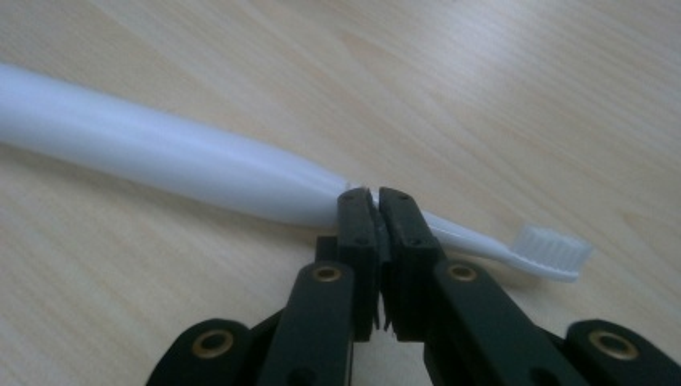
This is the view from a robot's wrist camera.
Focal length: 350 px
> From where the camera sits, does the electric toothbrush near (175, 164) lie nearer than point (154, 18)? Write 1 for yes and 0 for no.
1
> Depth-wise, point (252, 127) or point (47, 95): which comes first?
point (47, 95)
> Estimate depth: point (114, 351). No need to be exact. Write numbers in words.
ten centimetres
